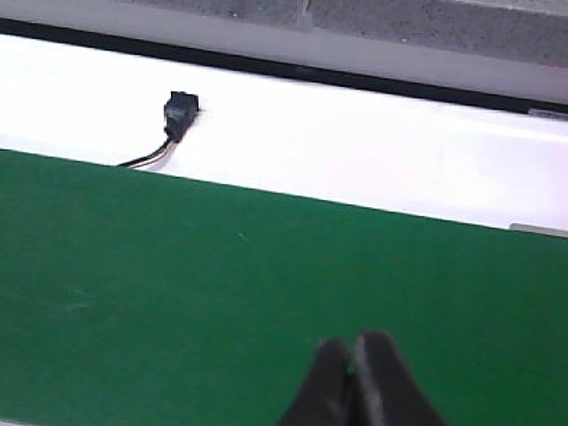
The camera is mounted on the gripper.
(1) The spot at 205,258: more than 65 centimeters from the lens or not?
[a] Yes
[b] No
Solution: b
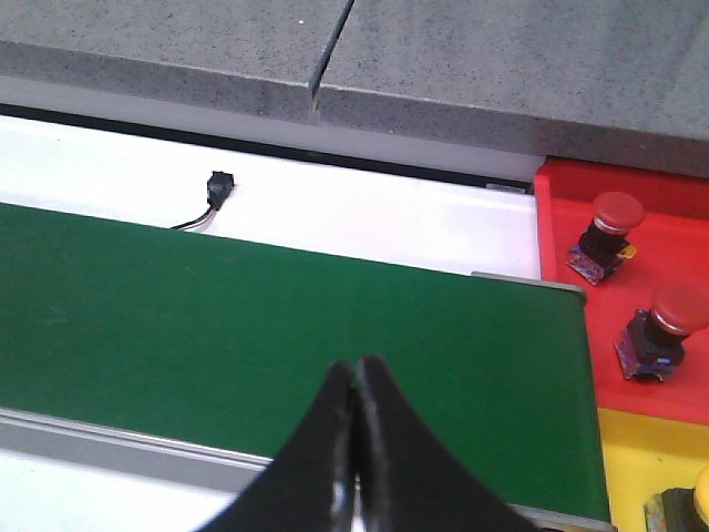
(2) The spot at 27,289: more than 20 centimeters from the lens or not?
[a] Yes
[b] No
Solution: a
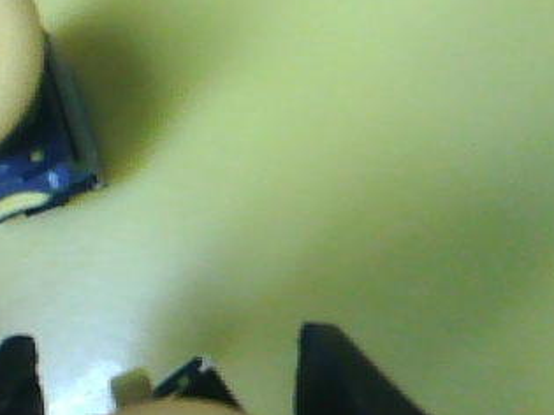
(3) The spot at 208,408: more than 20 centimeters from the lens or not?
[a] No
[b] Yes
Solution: a
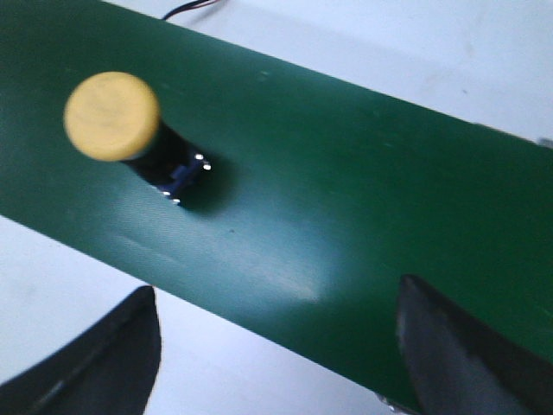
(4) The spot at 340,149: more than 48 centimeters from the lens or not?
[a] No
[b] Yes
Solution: a
